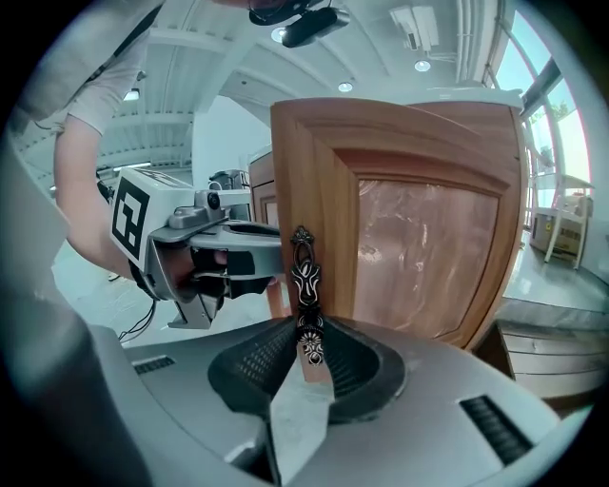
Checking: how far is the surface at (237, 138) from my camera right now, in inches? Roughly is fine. About 126 in.
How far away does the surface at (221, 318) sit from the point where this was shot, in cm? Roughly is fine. About 86 cm.
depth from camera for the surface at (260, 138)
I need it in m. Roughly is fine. About 3.81 m.
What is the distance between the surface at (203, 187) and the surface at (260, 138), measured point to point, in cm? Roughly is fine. About 272 cm.
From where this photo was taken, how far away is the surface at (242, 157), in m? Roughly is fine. About 3.47 m.
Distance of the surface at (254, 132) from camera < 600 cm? Yes.
